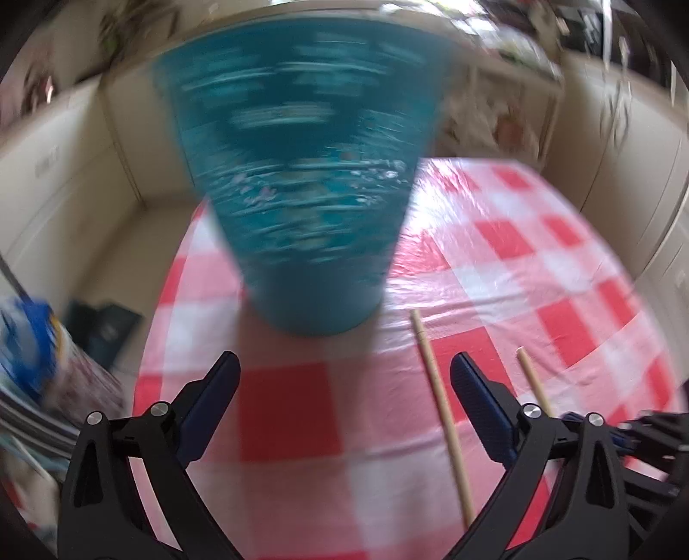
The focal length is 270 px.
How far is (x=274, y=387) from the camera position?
0.460 feet

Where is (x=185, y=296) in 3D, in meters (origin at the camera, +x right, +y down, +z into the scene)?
(-0.127, 0.014, 0.187)

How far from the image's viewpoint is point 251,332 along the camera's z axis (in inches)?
6.57

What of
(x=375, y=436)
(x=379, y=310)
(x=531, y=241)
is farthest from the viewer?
(x=531, y=241)

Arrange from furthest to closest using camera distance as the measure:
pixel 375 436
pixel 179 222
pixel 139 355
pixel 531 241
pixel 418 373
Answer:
1. pixel 179 222
2. pixel 139 355
3. pixel 531 241
4. pixel 418 373
5. pixel 375 436

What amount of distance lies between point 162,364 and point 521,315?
0.866 feet

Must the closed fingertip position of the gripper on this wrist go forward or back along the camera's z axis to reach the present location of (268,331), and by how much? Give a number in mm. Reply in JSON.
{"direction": "forward", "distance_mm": 38}

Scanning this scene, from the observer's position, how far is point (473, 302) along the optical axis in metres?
0.178

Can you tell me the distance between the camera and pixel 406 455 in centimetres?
11.3

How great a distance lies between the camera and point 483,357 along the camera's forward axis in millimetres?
149

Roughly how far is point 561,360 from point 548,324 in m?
0.033

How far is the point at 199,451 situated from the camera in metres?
0.064

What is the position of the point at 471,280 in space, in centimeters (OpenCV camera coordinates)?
(10.2, 0.1, 19.2)

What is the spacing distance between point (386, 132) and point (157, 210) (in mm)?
1427

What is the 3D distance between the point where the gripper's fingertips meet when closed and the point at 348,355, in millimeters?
27

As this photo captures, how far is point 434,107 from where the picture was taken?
3.04 inches

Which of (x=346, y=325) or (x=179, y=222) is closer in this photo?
(x=346, y=325)

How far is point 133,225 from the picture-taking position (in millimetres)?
1016

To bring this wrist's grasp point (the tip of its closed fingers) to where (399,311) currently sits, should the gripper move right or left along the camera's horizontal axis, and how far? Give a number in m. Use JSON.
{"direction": "right", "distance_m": 0.039}

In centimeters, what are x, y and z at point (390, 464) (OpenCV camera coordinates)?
(2.5, 9.5, 11.0)

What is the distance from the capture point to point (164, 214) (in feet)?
3.458

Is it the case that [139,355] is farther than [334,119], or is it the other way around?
[139,355]

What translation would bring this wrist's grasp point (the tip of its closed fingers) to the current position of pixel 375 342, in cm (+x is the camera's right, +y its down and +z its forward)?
(2.1, 0.4, 3.0)

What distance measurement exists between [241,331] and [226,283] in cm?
4.9

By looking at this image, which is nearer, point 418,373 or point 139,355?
point 418,373

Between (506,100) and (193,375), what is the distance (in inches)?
34.03

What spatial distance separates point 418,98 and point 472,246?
0.181 meters
